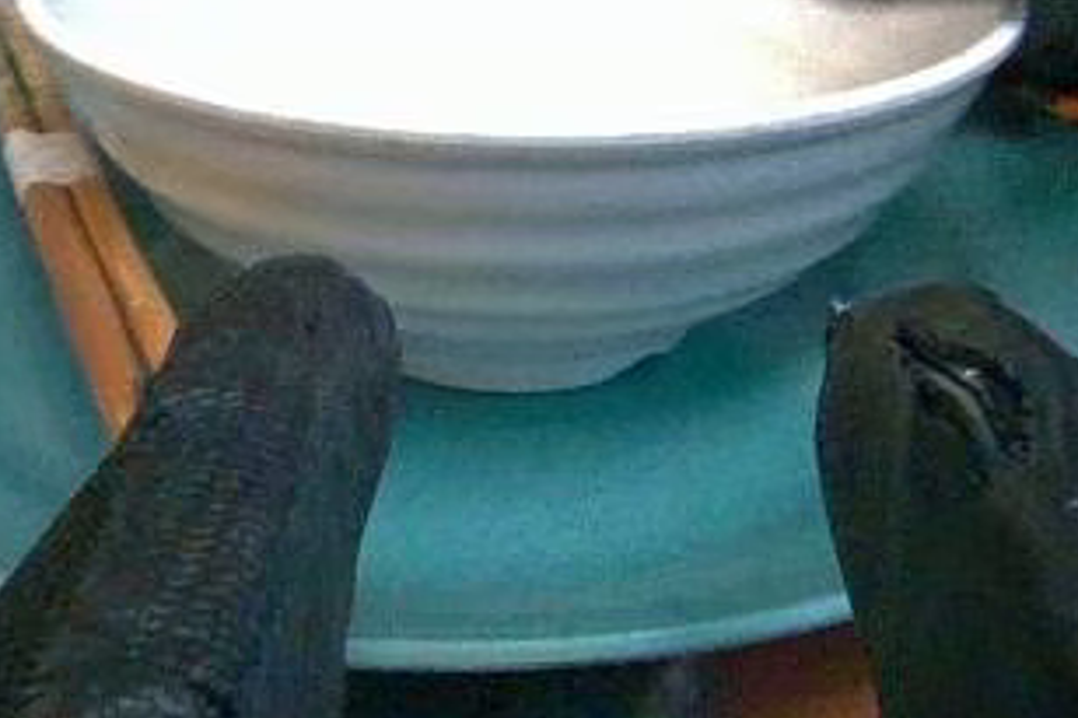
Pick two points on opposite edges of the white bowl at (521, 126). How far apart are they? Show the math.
Physical size: about 12.1 cm
Endpoints: (92, 126), (946, 126)
Apparent size = 946 - 92 = 854 px
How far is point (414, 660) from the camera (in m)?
0.141
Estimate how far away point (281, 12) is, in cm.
28.6
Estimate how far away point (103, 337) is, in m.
0.189
